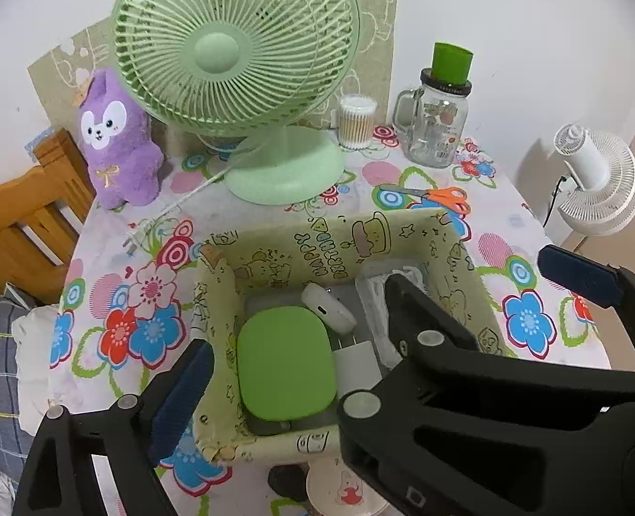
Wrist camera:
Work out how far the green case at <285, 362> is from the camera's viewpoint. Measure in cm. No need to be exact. 21 cm
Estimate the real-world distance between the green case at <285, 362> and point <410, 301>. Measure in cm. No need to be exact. 14 cm
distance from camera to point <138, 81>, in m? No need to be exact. 0.19 m
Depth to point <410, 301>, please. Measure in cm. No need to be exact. 9 cm
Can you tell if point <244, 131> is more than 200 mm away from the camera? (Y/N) Y
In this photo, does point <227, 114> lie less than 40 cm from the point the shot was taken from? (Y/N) Y
